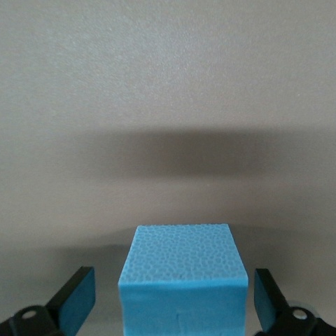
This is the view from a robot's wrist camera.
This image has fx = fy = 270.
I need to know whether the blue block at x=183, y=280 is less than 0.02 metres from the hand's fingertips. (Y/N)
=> N
